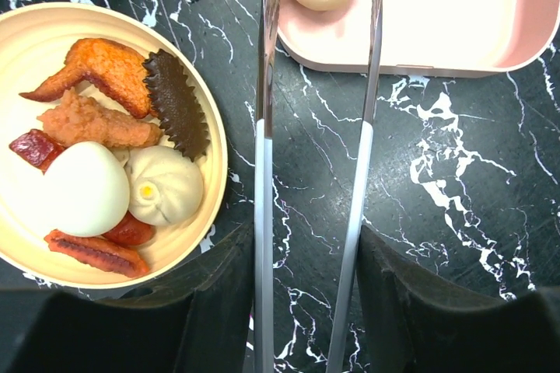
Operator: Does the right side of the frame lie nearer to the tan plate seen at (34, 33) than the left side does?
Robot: no
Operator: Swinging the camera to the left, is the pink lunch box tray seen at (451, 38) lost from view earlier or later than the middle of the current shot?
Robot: earlier
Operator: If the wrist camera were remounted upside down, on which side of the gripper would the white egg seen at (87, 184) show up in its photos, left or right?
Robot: right
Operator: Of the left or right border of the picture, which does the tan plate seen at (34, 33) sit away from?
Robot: right
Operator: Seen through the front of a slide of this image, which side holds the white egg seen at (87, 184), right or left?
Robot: left
